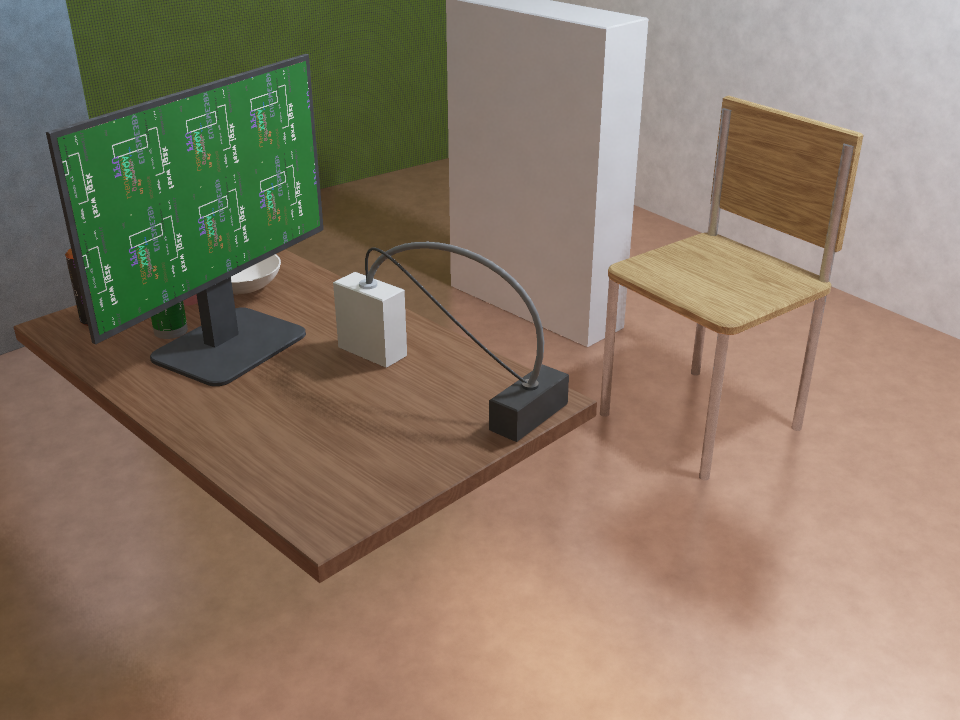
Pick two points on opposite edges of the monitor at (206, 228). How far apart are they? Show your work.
Physical size ≈ 44.0 cm
Endpoints: (177, 93), (239, 376)
Apparent size = √((239 - 177)² + (376 - 93)²) = 290 px
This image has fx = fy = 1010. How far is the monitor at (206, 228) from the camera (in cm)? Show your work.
Depth = focal length · physical size / apparent size = 1010 · 44.0 / 290 = 153.2 cm
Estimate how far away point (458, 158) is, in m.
3.37
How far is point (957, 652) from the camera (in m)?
2.12
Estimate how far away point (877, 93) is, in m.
3.27
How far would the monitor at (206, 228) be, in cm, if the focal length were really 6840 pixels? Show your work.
Depth = focal length · physical size / apparent size = 6840 · 44.0 / 290 = 1037.8 cm
